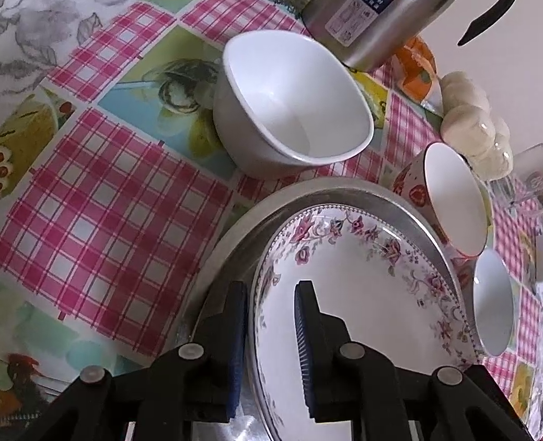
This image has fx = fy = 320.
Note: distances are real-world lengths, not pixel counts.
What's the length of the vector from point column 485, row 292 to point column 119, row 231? 14.5 in
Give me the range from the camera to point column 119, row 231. 7.0 in
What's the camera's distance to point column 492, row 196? 17.5 in
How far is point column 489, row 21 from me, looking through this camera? 9.4 in
